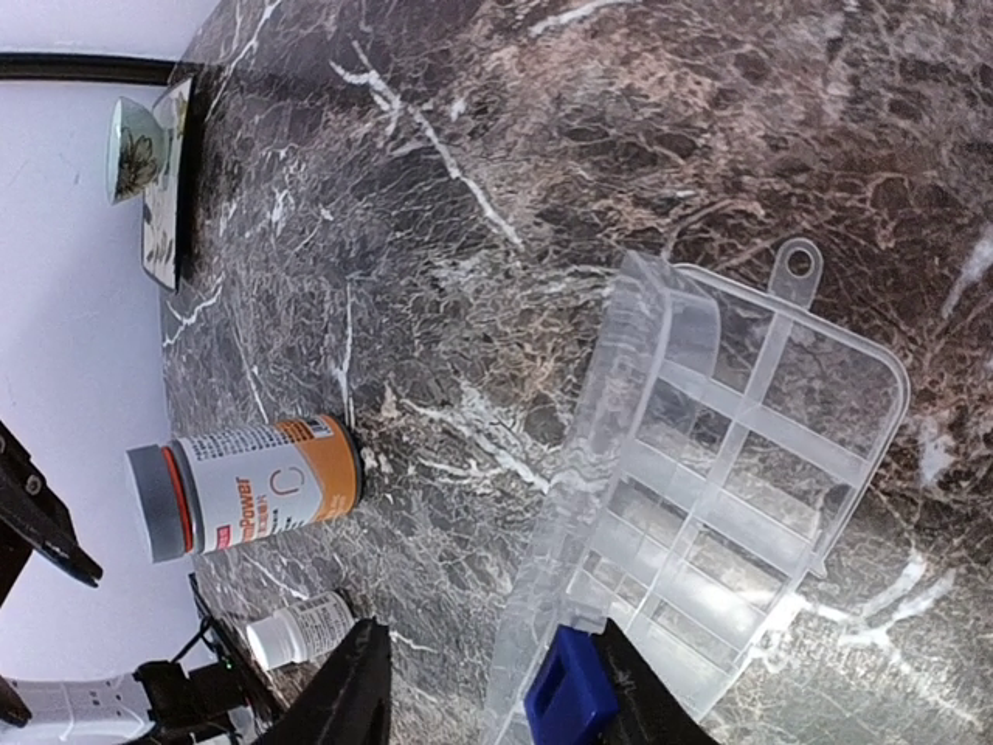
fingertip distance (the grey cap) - 16 cm.
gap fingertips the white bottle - 22 cm.
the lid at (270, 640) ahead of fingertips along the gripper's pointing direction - 10 cm.
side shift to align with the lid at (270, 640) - 12 cm left.
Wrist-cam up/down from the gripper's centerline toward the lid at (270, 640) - Down.
